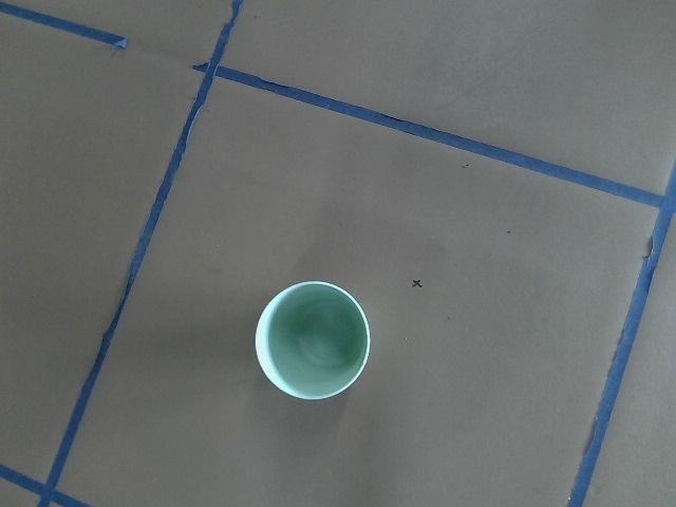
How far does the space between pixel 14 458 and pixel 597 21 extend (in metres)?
0.621

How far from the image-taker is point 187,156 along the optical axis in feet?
1.423

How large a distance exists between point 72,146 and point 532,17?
0.422 metres

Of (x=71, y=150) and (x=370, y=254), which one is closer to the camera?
(x=370, y=254)

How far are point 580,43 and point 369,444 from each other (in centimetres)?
37.0

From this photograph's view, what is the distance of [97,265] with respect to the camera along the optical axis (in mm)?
433

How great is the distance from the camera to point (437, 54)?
416 millimetres

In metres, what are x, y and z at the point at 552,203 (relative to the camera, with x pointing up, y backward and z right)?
(0.039, -0.392, 0.171)

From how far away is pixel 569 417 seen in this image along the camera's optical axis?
0.374 meters

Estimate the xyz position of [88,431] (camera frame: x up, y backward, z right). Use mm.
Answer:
(-154, -418, -215)

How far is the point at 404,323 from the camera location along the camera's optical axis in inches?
15.58

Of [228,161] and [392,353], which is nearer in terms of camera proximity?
[392,353]

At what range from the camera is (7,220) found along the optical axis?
448 millimetres

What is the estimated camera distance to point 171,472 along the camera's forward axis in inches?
15.96

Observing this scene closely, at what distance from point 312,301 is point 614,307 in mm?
235

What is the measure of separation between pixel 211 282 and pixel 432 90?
0.249 m

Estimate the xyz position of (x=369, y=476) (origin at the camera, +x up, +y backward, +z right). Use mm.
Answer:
(-178, -387, 24)

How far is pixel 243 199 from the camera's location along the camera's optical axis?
423mm

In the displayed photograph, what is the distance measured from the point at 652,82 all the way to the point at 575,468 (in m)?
0.311

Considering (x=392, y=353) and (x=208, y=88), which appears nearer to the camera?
(x=392, y=353)

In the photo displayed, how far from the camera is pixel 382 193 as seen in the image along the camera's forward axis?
409 millimetres
